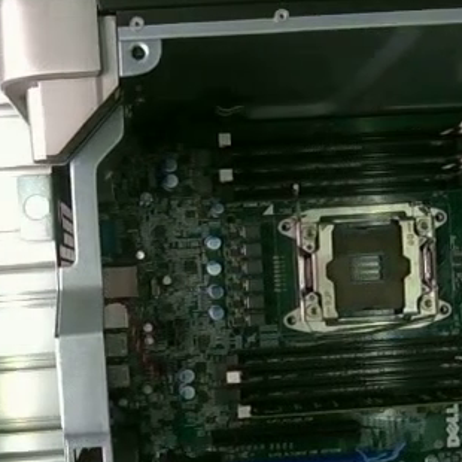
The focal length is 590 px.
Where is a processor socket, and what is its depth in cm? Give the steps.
Pixel: (365, 255)
Opposite edges: (298, 271), (435, 263)
Size in the image = √((435 − 298)² + (271 − 263)²) = 137 px
True size ≈ 8.3 cm
Depth = focal length × true size ÷ size in the image = 590 × 8.3 ÷ 137 = 35.7 cm
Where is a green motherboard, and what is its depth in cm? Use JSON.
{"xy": [373, 379], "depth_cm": 35.3}
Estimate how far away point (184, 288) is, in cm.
35.1
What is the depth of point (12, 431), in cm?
37.1
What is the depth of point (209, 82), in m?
0.275
